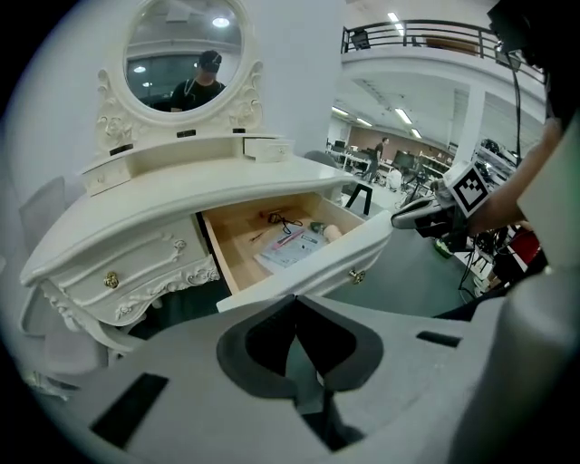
Where along the depth axis is point (409, 209), counting from the camera? Roughly is fine.
241 mm.
Let me check the distance from point (381, 233) to point (213, 159). Roughly is fine.
I'd say 569 mm.
Is point (376, 177) or is point (213, 159) the farther one from the camera?
Point (376, 177) is further.
Let me check the distance from point (409, 209) to point (272, 142). Roughly is fine.
They're about 430 mm apart.
Depth reading at point (381, 233)? Roughly is fine.
Its depth is about 231 mm.
Give me the depth of point (314, 176). Roughly is fine.
Approximately 346 mm.
What depth would a depth sensor at the camera report for point (272, 142)? Roughly is fine.
Looks like 402 mm.
Point (277, 216) is how far from the camera? Roughly is fine.
Its depth is about 410 mm.
